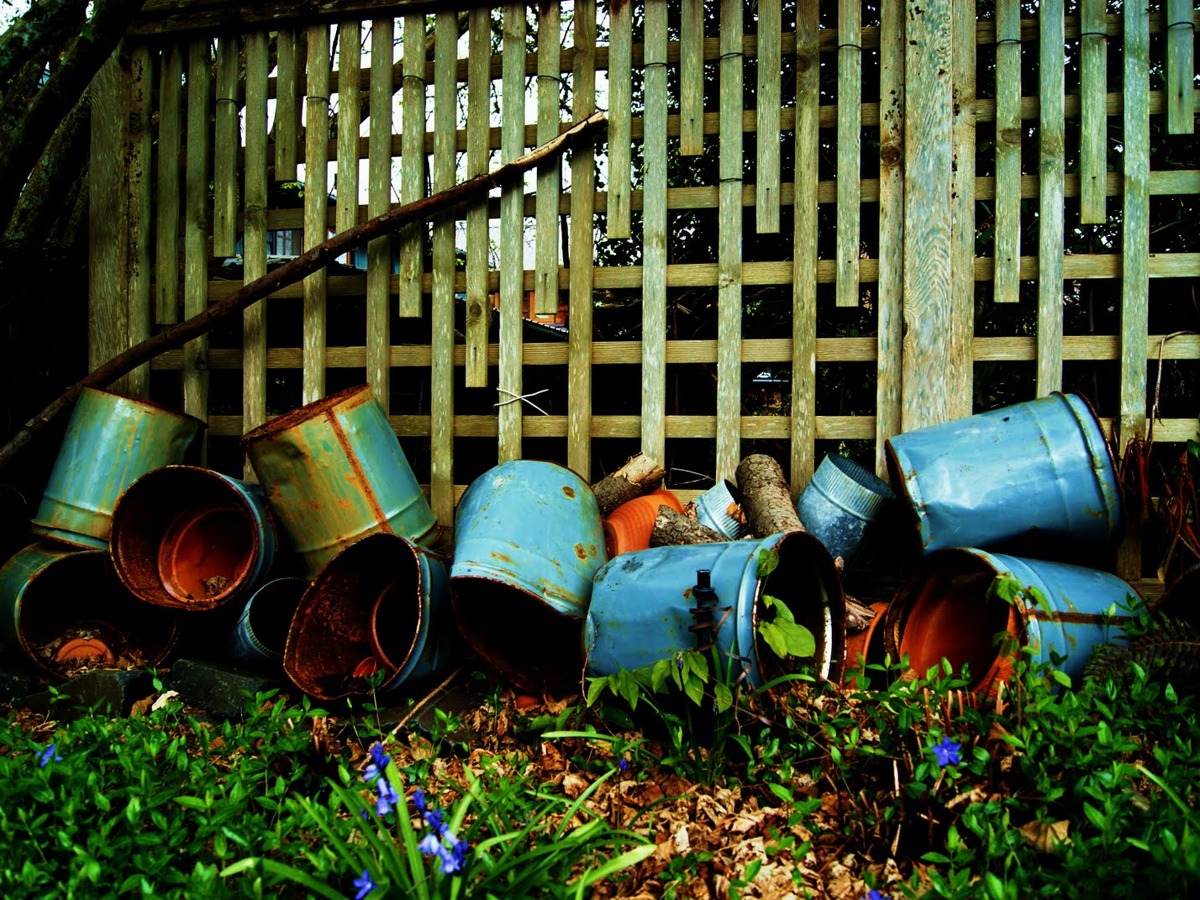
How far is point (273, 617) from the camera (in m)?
2.668
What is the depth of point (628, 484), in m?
2.848
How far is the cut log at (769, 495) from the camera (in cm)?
262.7
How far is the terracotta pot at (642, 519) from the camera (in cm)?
268.0
